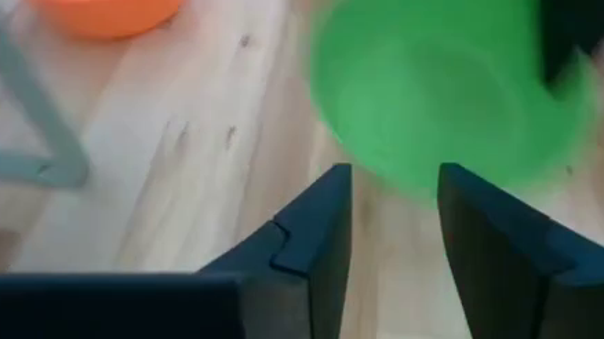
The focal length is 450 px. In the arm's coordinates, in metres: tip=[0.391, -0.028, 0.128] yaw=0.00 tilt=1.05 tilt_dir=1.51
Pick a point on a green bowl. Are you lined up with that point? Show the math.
Green bowl: pixel (444, 77)
Spot straight below the gripper: (351, 328)
Gap right in the image ~ 0.038 m
Gap up in the image ~ 0.096 m
Image right, in the arm's axes = (cos(yaw), sin(yaw)) = (cos(0.00), sin(0.00)) = (1.000, 0.000)
Image up, in the arm's axes = (-sin(yaw), cos(yaw)) = (0.000, 1.000)
Move = gap right * image right + gap up * image up = 0.038 * (1.000, 0.000) + 0.096 * (0.000, 1.000) = (0.038, 0.096) m
Goal = tip + move = (0.391, -0.028) + (0.038, 0.096) = (0.429, 0.068) m
Distance to move = sqrt(0.038**2 + 0.096**2) = 0.103 m
Lined up (within 0.02 m)? 0.103 >= 0.02, so no
